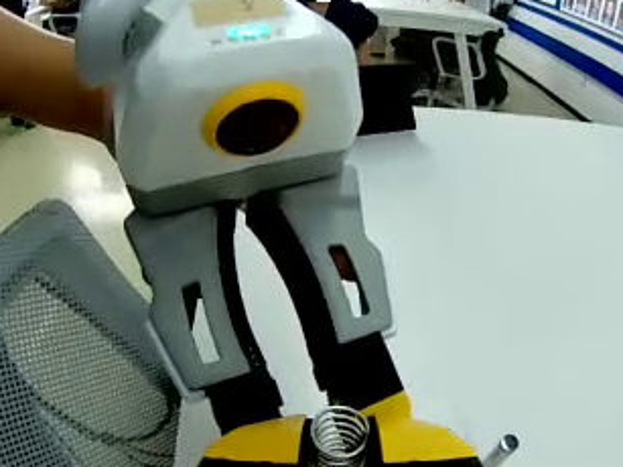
Can you tell how far the spot at (41, 141) is from the camera? Answer in millimetres. A rough figure will do. The camera is 2456 mm from the spot at (41, 141).
Can you tell how far the spot at (203, 204) is from the camera? Answer in millimetres. A rough figure will do. The camera is 143 mm from the spot at (203, 204).
Can you tell how far the spot at (449, 283) is from the camera? Answer in millimetres. A rough figure will do. The camera is 402 mm from the spot at (449, 283).
